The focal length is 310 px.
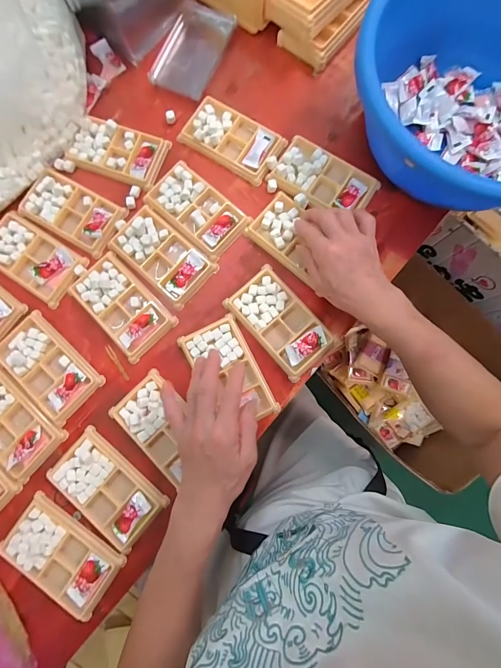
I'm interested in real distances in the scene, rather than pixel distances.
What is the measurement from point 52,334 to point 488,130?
0.645m

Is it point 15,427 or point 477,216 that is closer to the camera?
point 15,427

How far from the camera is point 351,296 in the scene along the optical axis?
1.130ft

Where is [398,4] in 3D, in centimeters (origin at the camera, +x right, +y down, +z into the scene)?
(16.9, -37.8, 34.8)

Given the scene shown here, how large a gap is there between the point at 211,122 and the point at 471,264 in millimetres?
525

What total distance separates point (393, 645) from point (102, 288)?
43.3 centimetres

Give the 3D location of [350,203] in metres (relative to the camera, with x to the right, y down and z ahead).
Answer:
(0.133, -0.175, 0.414)

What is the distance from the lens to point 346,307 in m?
0.353

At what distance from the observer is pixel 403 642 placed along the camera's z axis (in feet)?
0.632

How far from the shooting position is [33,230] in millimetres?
428

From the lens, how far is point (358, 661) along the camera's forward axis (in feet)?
0.664

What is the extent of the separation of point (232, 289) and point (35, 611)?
46.1 cm

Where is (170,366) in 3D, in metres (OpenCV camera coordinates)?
(-0.106, 0.041, 0.414)

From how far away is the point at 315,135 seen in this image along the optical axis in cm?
44.3

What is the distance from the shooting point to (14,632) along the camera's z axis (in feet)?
1.224

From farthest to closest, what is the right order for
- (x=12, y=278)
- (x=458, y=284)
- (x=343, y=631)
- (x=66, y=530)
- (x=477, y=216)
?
(x=458, y=284) > (x=477, y=216) > (x=12, y=278) > (x=66, y=530) > (x=343, y=631)

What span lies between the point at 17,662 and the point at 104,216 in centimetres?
54.4

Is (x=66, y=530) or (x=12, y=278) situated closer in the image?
(x=66, y=530)

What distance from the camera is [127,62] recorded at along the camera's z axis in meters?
0.457

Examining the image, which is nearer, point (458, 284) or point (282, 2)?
point (282, 2)

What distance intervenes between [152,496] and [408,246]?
457 mm

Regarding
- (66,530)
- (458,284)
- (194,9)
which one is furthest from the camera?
(458,284)

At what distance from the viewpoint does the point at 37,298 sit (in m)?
0.428
